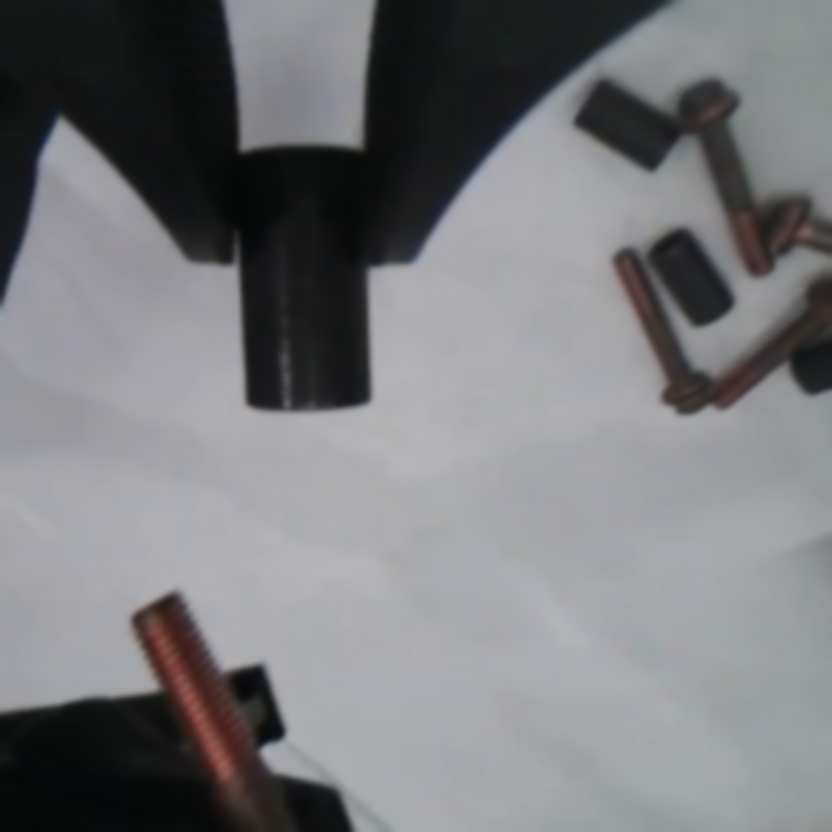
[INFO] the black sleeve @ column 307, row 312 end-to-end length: 3.4 centimeters
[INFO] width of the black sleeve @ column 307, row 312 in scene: 1.7 centimeters
